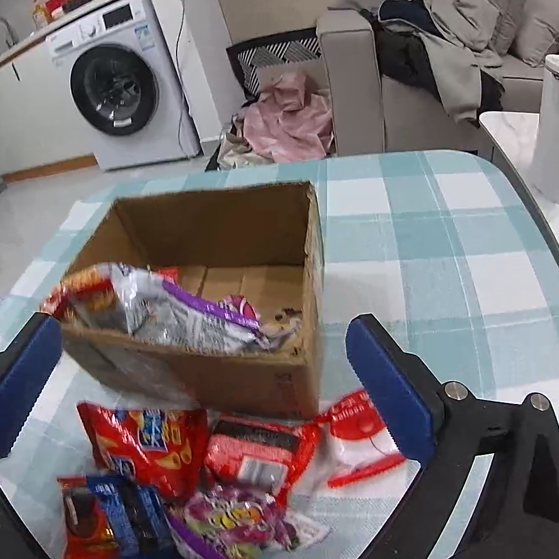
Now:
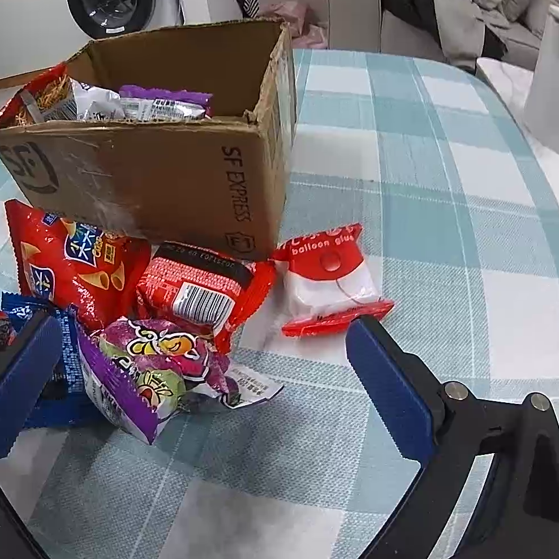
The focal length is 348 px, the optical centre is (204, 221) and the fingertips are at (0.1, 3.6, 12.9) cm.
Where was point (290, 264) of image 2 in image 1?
[331, 427]
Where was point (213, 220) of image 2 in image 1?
[264, 403]
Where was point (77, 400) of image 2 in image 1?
[169, 553]
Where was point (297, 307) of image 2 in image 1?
[339, 463]
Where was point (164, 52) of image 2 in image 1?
[195, 218]
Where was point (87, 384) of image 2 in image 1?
[180, 548]
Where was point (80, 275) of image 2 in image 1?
[156, 460]
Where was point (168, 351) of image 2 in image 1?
[241, 520]
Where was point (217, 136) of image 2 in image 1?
[270, 366]
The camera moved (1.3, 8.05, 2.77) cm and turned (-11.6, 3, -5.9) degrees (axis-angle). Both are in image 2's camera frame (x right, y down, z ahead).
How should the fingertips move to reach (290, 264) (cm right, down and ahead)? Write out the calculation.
In image 1: (331, 427)
Lens distortion: too large to triangulate
Depth by eye ≈ 19.2 cm
Right of the camera ≈ 4.9 cm
Down from the camera ≈ 2.4 cm
From the fingertips = (right, down, depth) - fingertips = (4.9, 2.4, 19.2) - (0.1, 3.6, 12.9) = (4.8, -1.2, 6.3) cm
If I closed now, would that point be between the fingertips? no
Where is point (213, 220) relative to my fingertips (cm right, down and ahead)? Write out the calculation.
In image 1: (264, 403)
Lens distortion: too large to triangulate
Depth by eye ≈ 20.2 cm
Right of the camera = (x - centre x) × depth / focal length = (213 - 204) × 20.2 / 348 = 0.5 cm
Down from the camera = (y - centre y) × depth / focal length = (220 - 221) × 20.2 / 348 = -0.1 cm
From the fingertips = (right, down, depth) - fingertips = (0.5, -0.1, 20.2) - (0.1, 3.6, 12.9) = (0.4, -3.7, 7.3) cm
If I closed now, would that point be between the fingertips? no
